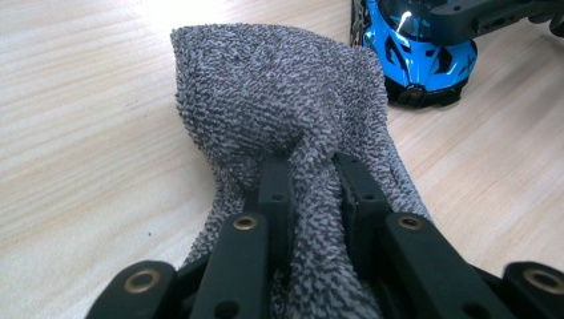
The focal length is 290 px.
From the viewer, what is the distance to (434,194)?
0.464 ft

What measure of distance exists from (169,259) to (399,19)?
0.175m

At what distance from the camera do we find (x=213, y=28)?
0.111m

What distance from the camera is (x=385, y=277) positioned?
6.8cm

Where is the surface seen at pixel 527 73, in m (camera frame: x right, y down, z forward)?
(0.171, -0.060, 0.199)

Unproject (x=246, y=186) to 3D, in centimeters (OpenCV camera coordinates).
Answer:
(-1.1, 0.9, 9.3)

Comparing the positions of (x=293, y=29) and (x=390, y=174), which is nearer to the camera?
(x=390, y=174)

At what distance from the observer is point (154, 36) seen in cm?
17.2

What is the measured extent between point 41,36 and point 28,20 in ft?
0.055

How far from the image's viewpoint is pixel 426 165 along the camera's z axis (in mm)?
150

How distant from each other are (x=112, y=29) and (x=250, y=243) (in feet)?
0.570

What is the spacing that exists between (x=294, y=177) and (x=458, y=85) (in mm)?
131

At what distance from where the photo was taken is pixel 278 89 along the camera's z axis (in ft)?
0.302

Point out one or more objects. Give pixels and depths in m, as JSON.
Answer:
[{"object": "grey terry-cloth towel", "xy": [286, 100], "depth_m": 0.089}, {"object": "pale wood-grain table", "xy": [81, 133], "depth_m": 0.134}]

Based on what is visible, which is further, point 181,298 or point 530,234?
point 530,234

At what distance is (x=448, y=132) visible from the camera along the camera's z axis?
16.3 centimetres

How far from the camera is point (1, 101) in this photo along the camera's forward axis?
0.449 ft

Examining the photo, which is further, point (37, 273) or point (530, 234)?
point (530, 234)
